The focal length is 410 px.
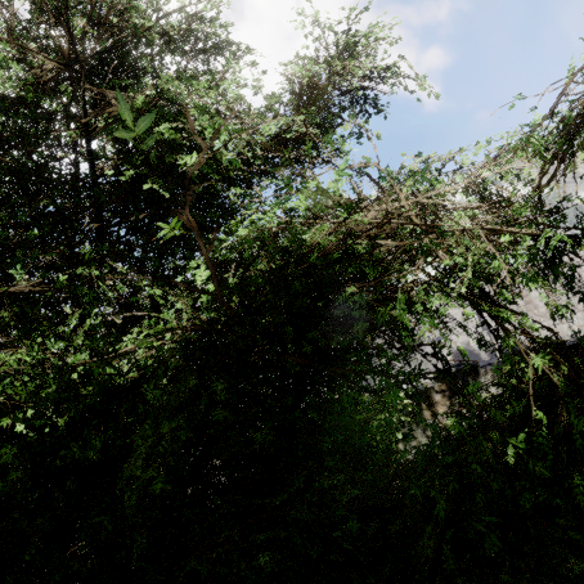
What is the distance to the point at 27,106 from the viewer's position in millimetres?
3510

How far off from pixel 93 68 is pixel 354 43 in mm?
3465

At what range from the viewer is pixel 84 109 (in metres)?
3.89

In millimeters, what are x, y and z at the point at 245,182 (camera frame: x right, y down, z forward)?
(-588, -1444, 5286)

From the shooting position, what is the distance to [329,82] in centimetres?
537

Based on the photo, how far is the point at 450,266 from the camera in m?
2.70

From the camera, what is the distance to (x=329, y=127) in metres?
5.59

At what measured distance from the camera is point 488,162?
17.8 feet

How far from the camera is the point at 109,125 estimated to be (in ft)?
13.2

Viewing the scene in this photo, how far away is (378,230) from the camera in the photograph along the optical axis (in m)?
2.29

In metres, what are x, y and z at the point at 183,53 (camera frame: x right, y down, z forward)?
(-1.65, -3.68, 6.13)

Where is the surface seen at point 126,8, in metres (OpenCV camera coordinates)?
(-1.84, -3.19, 4.48)

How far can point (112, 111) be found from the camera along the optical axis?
150 inches
